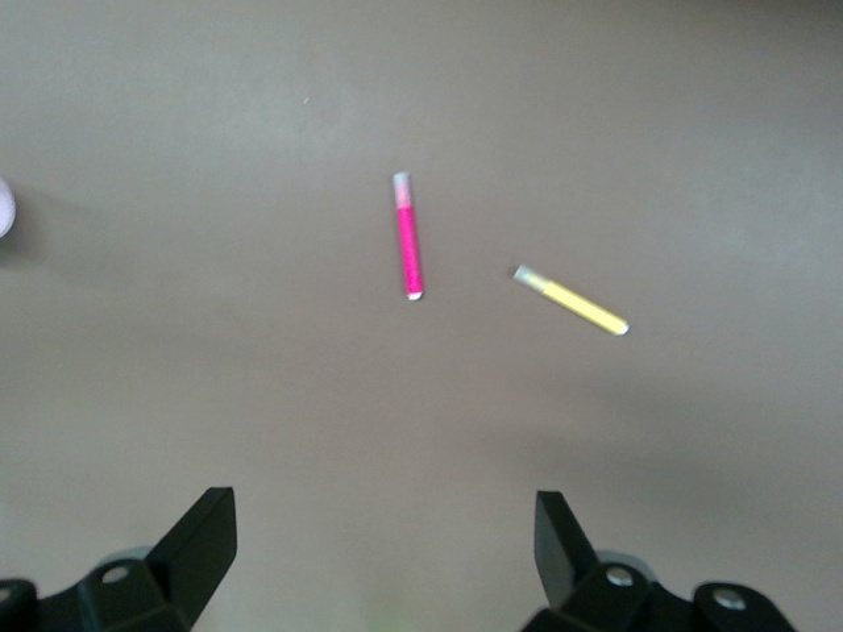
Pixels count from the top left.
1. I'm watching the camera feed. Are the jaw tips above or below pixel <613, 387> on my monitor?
below
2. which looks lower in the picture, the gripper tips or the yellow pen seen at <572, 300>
the gripper tips
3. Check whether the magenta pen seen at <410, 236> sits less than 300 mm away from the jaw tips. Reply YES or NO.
NO
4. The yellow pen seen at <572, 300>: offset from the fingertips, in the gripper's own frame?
171 mm right, then 34 mm up, then 383 mm forward
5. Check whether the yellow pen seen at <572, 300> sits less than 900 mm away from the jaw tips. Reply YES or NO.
YES
